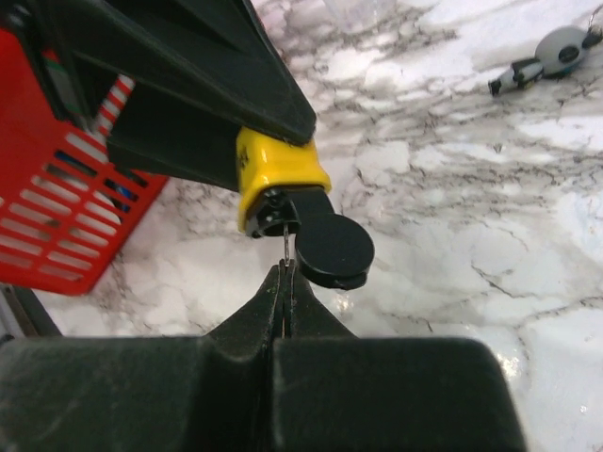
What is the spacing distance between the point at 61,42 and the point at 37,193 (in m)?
0.28

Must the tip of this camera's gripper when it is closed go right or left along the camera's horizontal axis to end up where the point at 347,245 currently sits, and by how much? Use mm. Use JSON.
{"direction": "right", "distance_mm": 18}

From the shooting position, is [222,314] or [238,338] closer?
[238,338]

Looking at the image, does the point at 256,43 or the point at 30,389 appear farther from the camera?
the point at 256,43

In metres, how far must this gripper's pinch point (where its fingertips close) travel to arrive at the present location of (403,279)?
0.09

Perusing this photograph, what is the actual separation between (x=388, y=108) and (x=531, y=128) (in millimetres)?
105

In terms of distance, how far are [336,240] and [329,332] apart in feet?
0.10

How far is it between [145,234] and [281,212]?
1.030 ft

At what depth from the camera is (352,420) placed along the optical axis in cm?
3.0

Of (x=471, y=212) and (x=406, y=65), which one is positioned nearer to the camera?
(x=471, y=212)

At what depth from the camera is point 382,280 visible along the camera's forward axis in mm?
221

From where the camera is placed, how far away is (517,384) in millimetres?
161

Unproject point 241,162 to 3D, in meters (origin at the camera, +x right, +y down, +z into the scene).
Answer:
(-0.024, -0.025, 0.140)

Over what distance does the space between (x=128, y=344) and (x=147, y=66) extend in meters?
0.10

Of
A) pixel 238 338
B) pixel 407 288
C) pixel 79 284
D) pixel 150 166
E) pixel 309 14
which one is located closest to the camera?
pixel 238 338

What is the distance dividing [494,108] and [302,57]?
228 millimetres

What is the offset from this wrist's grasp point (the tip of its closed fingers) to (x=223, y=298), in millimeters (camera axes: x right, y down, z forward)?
(-56, 35, 136)

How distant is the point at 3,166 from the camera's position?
0.30 meters

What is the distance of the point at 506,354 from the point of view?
16.9cm

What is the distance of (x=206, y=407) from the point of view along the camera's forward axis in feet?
0.13

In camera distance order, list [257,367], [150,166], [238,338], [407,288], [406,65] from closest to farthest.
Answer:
[257,367], [238,338], [150,166], [407,288], [406,65]

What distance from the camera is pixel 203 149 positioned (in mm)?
164

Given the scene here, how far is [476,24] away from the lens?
11.07 inches

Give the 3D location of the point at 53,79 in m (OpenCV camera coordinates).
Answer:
(-0.087, -0.052, 0.127)

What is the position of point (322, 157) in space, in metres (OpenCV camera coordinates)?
(0.015, -0.057, 0.301)

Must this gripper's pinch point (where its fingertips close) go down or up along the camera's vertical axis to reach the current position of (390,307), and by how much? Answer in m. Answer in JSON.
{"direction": "down", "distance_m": 0.025}

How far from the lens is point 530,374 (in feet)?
0.53
